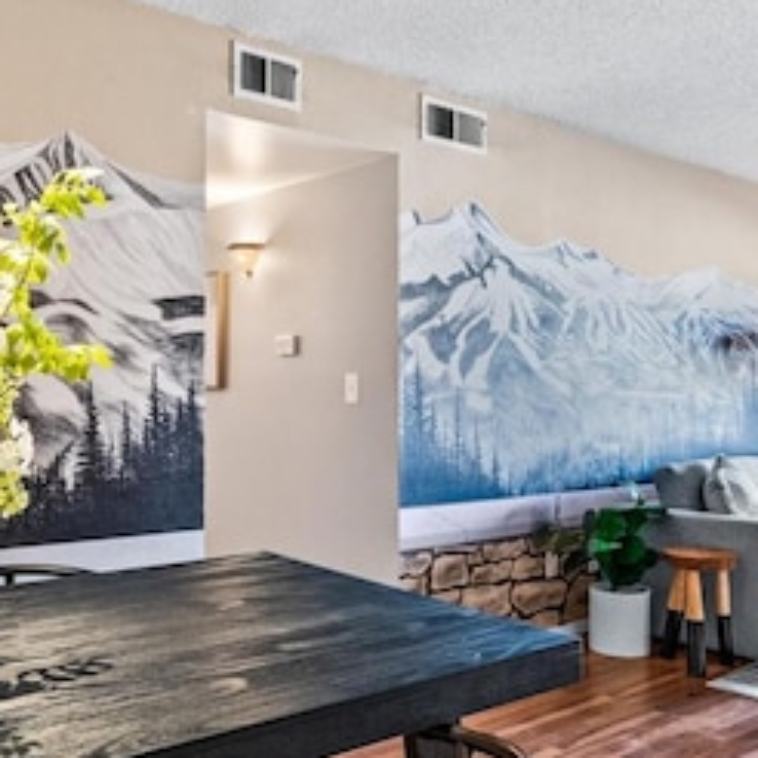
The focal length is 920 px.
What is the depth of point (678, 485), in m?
4.551
